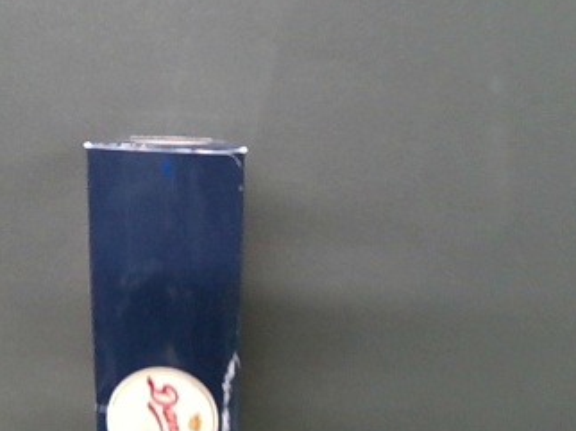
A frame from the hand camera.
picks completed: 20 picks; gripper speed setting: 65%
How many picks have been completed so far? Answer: 20 picks
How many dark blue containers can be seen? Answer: Just one.
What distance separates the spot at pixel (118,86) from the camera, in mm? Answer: 295mm
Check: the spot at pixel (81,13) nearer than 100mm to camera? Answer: No
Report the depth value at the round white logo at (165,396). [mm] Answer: 197mm
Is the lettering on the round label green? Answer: No, the lettering on the round label is red.
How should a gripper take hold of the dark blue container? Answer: Grip it gently across its two sides, keeping it upright and not squeezing hard enough to dent it.
